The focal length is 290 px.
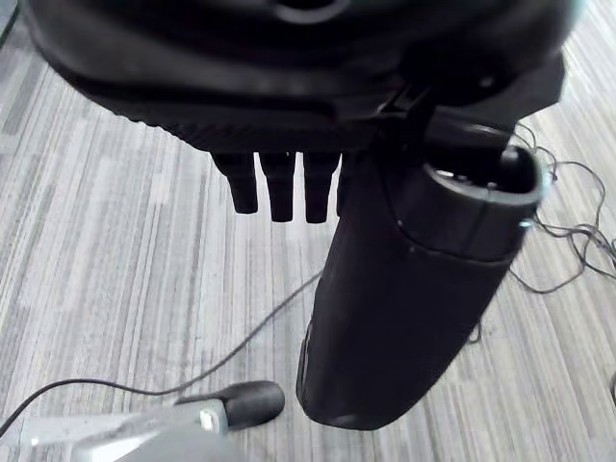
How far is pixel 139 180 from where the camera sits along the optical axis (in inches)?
28.76

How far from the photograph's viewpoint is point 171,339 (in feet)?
1.973

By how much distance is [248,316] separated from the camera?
64.7 centimetres

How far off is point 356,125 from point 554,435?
93.8 centimetres

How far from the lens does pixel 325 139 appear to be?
0.065 m

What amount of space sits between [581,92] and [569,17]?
159.1 centimetres

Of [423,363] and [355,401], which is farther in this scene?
[355,401]

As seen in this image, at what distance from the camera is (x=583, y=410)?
0.721 meters

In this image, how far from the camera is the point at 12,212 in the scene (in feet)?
2.171

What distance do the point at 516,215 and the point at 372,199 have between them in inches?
1.32

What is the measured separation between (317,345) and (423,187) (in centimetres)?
8.6

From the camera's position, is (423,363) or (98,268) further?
(98,268)

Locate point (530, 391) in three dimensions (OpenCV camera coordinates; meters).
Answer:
(0.495, 0.353, 0.705)

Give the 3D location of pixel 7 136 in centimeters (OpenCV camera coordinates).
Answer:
(-81.1, -27.5, 73.7)

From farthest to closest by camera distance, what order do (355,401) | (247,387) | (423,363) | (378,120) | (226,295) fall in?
(226,295) > (247,387) > (355,401) > (423,363) > (378,120)

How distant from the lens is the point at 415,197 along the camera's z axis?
0.070m

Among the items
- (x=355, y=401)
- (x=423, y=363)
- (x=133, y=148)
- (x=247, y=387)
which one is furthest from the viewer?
(x=133, y=148)

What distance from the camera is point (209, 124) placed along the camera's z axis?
6.2 centimetres

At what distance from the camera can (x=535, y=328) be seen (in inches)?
30.56

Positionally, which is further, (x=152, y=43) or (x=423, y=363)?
(x=423, y=363)

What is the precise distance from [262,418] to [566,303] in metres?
0.867

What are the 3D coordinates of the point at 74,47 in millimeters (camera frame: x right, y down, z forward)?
(-58, -46, 68)

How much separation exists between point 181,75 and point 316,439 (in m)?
0.673
